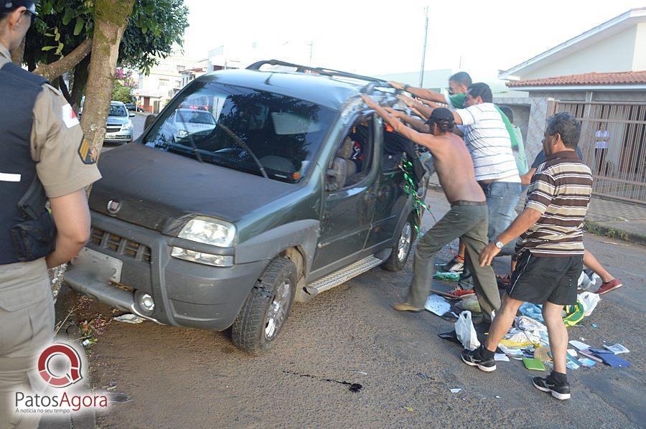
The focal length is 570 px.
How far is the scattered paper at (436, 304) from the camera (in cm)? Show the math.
Edge pixels: (427, 299), (450, 311)
Real size parallel to the image plane ~ 26.1 cm
Size in the image = sqrt((450 - 427)**2 + (311 - 299)**2) = 26 px
Distance = focal length * real size / size in the image = 570 * 26.1 / 26 = 572.2 cm
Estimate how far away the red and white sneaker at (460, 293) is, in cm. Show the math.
Edge pixels: (446, 293), (475, 293)
Real size parallel to the image plane ~ 29.8 cm
Size in the image = 475 - 446 = 29 px
Distance = focal length * real size / size in the image = 570 * 29.8 / 29 = 585.7 cm
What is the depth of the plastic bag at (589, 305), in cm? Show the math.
Edge pixels: (580, 293), (591, 314)
Real size parallel to the image plane ~ 24.0 cm
Size in the image = sqrt((591 - 580)**2 + (314 - 293)**2) = 24 px
Distance = focal length * real size / size in the image = 570 * 24.0 / 24 = 570.0 cm
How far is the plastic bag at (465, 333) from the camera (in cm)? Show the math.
Edge pixels: (461, 312), (473, 350)
Real size parallel to the image plane ~ 32.8 cm
Size in the image = sqrt((473 - 461)**2 + (350 - 312)**2) = 40 px
Distance = focal length * real size / size in the image = 570 * 32.8 / 40 = 467.4 cm
